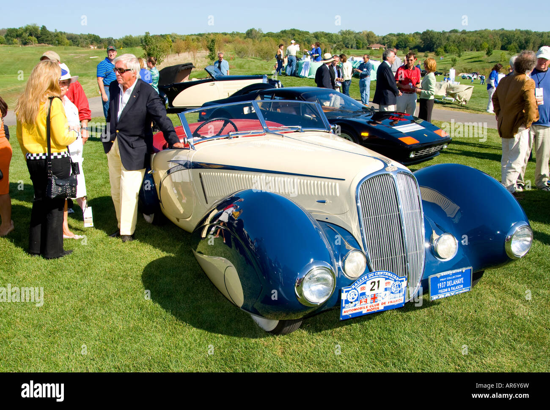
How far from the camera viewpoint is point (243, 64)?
2978 cm

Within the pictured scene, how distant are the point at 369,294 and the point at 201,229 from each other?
4.72ft

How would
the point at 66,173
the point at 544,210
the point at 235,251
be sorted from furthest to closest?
the point at 544,210
the point at 66,173
the point at 235,251

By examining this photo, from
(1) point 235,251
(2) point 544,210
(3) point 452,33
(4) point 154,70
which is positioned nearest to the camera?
(1) point 235,251

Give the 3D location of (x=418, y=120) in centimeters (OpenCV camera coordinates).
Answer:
(305, -179, 868)

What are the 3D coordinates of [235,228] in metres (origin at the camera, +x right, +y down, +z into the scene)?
(-0.29, 0.17, 2.96)

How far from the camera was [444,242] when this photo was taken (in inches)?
132

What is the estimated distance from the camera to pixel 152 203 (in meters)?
5.17

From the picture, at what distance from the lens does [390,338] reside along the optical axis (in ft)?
10.5

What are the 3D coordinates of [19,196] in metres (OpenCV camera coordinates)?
(-4.28, -0.15, 6.82)

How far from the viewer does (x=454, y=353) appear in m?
3.04

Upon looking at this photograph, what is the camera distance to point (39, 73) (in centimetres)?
398

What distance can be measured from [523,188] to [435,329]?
4.72m

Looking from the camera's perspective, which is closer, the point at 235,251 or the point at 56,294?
the point at 235,251

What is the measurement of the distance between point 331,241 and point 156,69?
34.3 feet

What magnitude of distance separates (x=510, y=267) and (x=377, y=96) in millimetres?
6283

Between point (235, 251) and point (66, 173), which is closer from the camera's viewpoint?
point (235, 251)

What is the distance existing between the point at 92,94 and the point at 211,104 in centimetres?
1350

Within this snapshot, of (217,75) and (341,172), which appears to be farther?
(217,75)

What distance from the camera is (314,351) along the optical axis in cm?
307

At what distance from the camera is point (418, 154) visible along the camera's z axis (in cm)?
784
